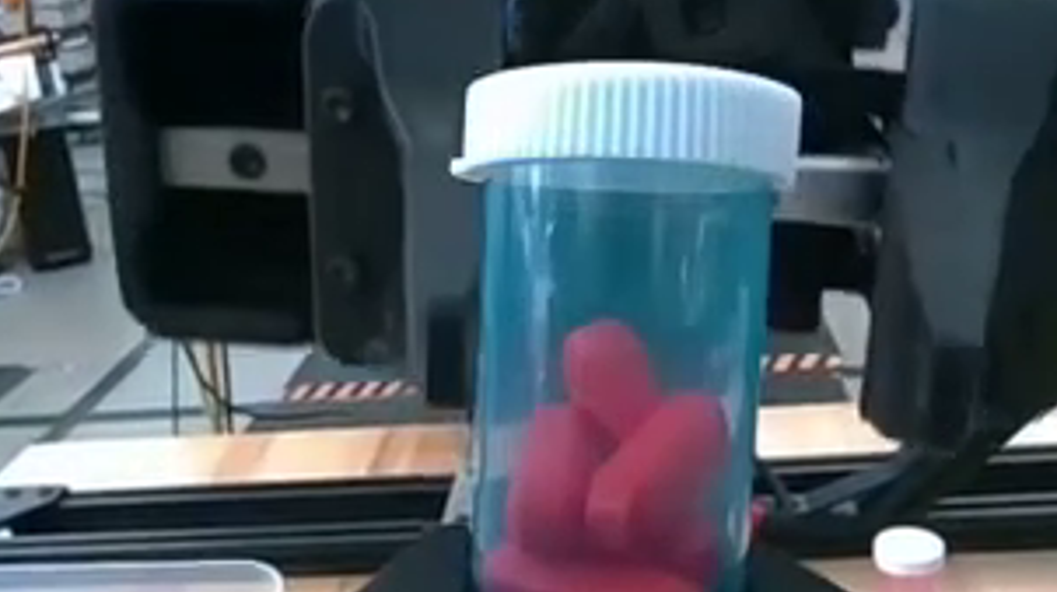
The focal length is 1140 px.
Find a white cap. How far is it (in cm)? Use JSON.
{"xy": [663, 110], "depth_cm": 8.2}
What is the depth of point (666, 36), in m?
0.175
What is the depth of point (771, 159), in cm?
8.6
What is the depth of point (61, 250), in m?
4.212
